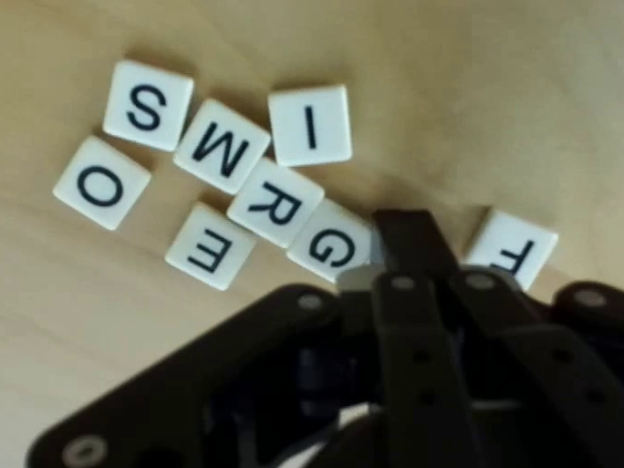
Edge to edge, the small white square plastic tile located at (x=279, y=196) spans 0.7 inches.
The estimated depth of the small white square plastic tile located at (x=279, y=196) from the camera is 6.7 inches.
